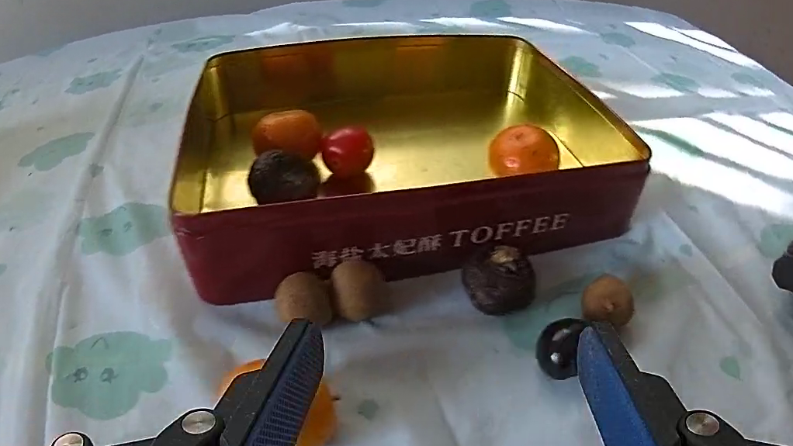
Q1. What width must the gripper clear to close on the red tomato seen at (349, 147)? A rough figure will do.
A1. 29 mm.

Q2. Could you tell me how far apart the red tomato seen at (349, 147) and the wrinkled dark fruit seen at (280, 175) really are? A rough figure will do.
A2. 47 mm.

